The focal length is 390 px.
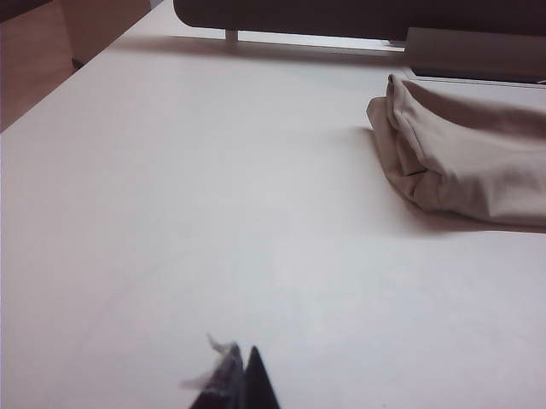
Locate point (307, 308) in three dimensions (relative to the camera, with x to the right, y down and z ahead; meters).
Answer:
(0.018, 0.068, 0.255)

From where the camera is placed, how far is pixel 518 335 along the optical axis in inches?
9.74

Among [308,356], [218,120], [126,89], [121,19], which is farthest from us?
[121,19]

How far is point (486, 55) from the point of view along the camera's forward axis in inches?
27.30

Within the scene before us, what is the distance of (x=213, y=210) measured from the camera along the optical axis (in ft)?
1.083

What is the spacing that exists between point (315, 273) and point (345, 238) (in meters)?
0.048

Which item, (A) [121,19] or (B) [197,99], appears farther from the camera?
(A) [121,19]

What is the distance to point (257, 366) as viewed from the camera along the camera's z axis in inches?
8.67

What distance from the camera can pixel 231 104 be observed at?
505mm

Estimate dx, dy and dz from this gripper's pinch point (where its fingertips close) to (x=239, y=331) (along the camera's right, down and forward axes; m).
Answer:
(-0.016, 0.039, 0.144)

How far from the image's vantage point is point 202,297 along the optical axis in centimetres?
25.7

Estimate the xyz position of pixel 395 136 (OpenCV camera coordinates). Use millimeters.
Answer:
(119, -71, 401)

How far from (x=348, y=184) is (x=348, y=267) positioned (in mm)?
110

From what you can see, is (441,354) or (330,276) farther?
(330,276)

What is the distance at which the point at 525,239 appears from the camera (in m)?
0.322

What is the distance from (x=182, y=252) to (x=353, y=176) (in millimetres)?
186

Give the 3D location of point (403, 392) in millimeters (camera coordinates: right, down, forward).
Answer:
(68, 103, 214)

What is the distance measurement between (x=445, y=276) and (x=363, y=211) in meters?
0.086

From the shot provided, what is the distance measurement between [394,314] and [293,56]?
54.2 cm

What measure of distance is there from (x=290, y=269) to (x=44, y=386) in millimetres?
160

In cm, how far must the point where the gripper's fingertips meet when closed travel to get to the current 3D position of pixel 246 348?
14.3

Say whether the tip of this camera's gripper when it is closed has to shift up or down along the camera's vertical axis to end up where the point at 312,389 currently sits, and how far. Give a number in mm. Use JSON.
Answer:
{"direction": "down", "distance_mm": 63}

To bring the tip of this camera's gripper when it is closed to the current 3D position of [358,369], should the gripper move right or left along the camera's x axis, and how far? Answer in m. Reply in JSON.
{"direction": "right", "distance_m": 0.054}

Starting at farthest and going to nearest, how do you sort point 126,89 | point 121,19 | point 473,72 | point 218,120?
point 121,19
point 473,72
point 126,89
point 218,120

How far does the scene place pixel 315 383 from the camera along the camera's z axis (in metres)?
0.215

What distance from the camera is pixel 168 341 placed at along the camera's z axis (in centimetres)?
23.1
